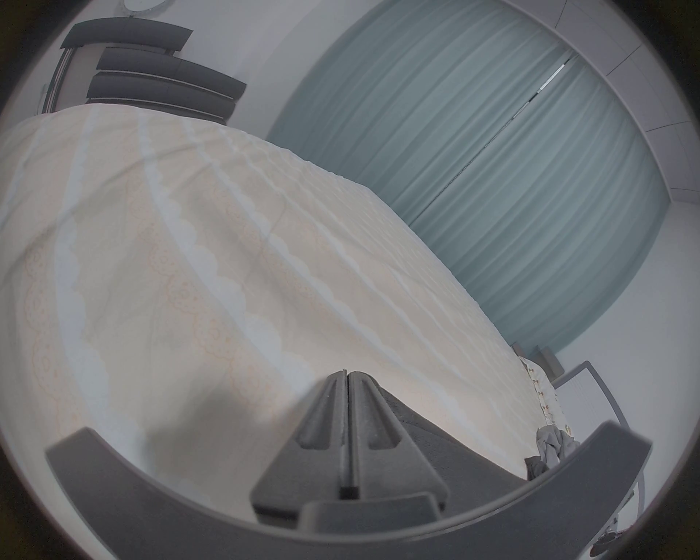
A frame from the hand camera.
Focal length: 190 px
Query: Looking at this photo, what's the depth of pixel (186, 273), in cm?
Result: 8.7 centimetres
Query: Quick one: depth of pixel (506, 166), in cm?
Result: 90.0 centimetres
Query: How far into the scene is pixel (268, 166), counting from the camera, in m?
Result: 0.283 metres
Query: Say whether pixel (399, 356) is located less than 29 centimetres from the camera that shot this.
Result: yes
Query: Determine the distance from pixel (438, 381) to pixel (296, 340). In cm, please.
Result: 16.0 centimetres
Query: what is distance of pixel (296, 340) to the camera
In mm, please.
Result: 110 millimetres
